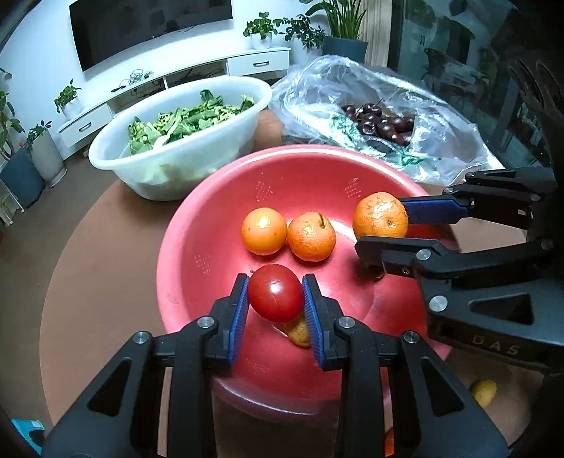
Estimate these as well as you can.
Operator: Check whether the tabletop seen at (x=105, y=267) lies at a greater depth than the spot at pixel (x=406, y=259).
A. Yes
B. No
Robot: A.
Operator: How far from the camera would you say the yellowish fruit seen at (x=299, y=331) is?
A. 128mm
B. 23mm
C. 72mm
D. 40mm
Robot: A.
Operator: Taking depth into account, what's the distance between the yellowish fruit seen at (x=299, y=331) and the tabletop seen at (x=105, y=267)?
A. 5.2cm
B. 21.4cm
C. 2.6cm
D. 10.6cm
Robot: B.
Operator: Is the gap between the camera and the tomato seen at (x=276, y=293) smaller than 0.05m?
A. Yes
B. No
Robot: B.
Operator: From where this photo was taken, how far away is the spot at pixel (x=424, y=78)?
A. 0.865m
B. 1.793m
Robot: B.
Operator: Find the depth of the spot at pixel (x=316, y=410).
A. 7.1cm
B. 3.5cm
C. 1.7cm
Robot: A.
